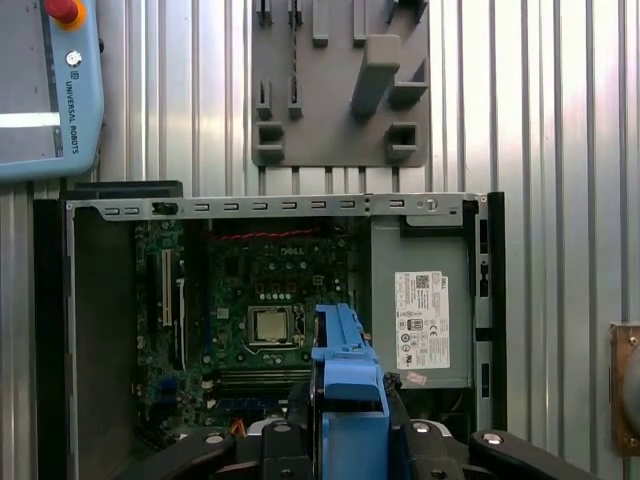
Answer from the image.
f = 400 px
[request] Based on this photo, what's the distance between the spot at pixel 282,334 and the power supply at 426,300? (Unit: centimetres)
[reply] 19.4 centimetres.
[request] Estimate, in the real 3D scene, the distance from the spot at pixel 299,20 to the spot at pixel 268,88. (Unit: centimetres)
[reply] 8.9 centimetres.
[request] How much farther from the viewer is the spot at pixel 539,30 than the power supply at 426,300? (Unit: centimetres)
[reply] 15.9 centimetres.
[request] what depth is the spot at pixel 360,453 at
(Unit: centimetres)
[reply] 12.1 centimetres.
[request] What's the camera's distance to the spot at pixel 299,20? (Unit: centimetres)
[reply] 45.2 centimetres.
